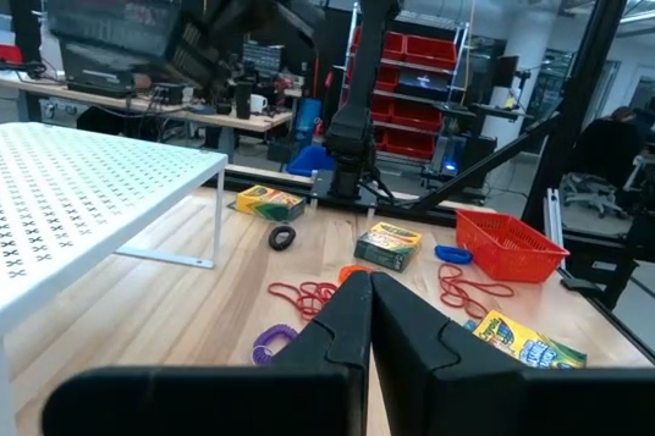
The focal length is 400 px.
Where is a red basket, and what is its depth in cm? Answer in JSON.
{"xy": [517, 255], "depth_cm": 55.2}
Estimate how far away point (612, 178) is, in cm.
354.9
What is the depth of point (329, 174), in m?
0.845
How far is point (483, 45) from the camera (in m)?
3.990
